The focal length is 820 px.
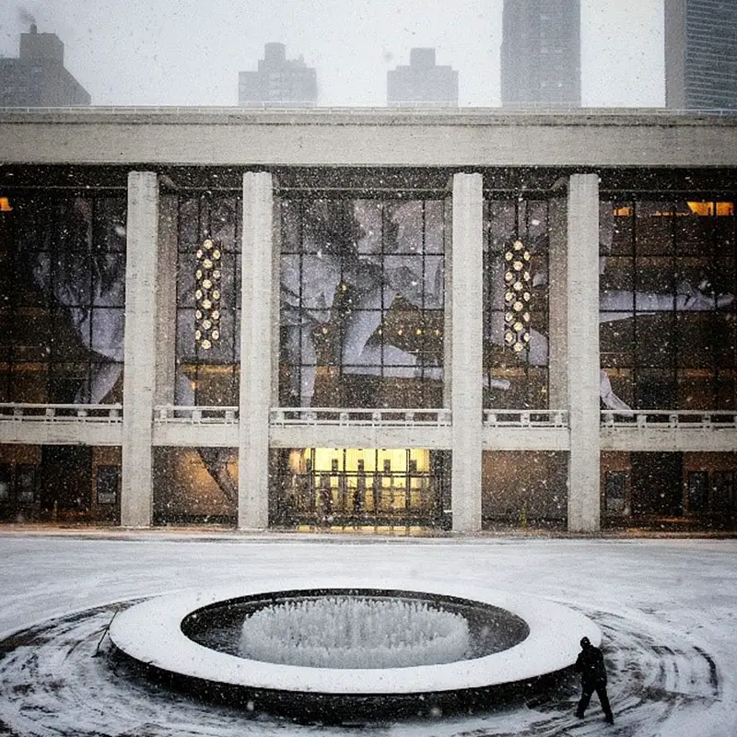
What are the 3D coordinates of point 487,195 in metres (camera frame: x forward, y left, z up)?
(41.47, -6.02, 8.72)

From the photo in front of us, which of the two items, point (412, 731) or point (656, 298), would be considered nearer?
point (412, 731)

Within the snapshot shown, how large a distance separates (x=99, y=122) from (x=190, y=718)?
3090 centimetres

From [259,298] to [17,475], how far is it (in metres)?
16.1

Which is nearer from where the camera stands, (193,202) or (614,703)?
(614,703)

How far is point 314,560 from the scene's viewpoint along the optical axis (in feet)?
90.5

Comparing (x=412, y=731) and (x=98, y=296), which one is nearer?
(x=412, y=731)

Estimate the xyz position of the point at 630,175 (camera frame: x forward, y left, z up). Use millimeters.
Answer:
(38062, -12143, 8942)

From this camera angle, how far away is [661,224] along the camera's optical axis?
41.6 meters

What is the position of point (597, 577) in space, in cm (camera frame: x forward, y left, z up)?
(2498, -696, -635)

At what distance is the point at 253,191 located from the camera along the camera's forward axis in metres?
36.9

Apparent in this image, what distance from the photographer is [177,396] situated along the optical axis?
4084cm

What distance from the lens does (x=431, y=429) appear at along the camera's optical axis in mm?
36688

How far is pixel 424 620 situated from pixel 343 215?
27550 mm

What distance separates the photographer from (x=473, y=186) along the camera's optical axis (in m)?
36.9

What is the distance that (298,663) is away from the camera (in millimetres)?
15062

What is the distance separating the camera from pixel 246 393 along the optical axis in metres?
36.2

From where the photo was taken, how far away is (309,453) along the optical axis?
40281 mm

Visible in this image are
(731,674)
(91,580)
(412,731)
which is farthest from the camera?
(91,580)

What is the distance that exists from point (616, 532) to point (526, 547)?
6618mm

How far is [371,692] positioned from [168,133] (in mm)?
30328

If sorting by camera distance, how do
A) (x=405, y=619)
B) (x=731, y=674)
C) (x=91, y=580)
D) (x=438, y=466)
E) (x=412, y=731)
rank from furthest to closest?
(x=438, y=466) > (x=91, y=580) > (x=405, y=619) > (x=731, y=674) > (x=412, y=731)

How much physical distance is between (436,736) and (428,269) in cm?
3188
